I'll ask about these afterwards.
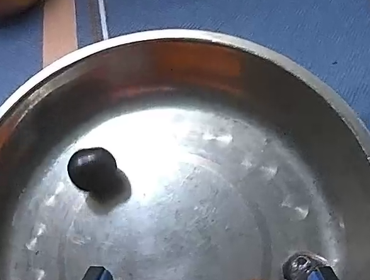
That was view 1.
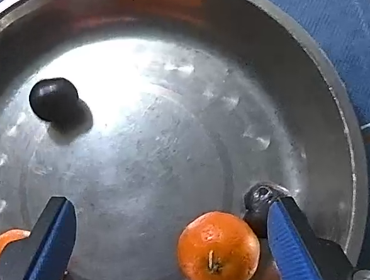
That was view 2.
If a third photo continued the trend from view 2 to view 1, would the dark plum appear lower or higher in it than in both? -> lower
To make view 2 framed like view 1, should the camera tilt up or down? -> up
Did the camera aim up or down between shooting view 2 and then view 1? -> up
